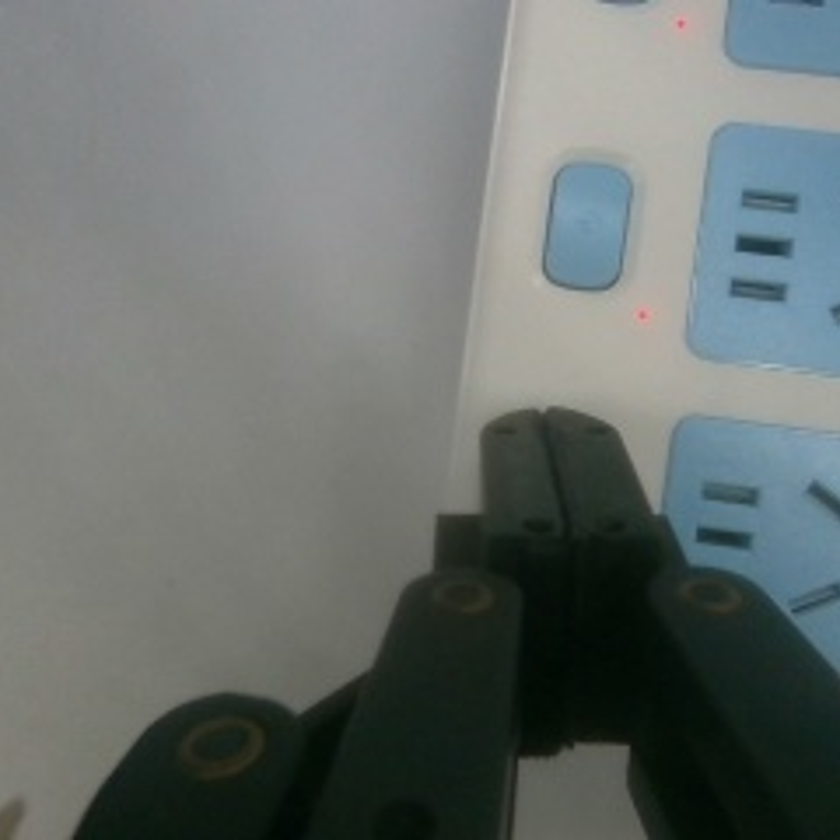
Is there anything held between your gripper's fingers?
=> No, nothing is held
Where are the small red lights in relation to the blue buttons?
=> Each small red light is next to a blue button on the white panel.
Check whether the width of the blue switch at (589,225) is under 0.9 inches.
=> Yes.
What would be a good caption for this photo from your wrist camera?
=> A dark robotic gripper hovers over a white power strip with blue sockets and switches.
